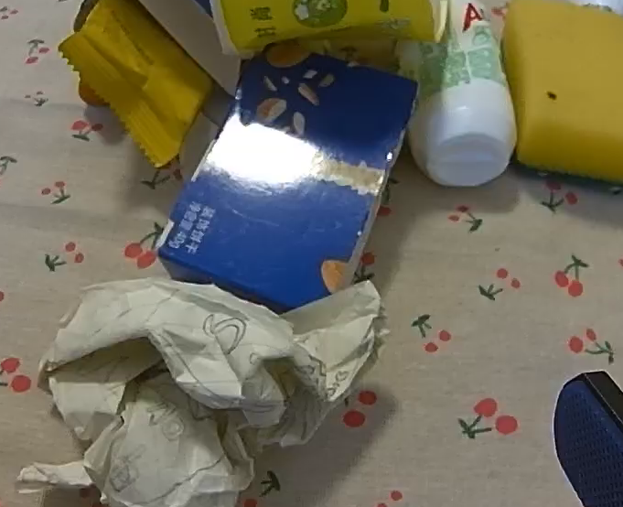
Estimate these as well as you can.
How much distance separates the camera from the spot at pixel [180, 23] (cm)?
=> Around 23.5 cm.
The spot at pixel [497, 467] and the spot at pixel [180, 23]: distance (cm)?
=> They're about 18.5 cm apart.
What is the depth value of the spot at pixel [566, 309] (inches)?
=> About 9.0 in.
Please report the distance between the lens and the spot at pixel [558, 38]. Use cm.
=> It's 26.3 cm away.
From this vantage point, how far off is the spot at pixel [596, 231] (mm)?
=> Roughly 250 mm from the viewpoint.
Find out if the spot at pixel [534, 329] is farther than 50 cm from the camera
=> no
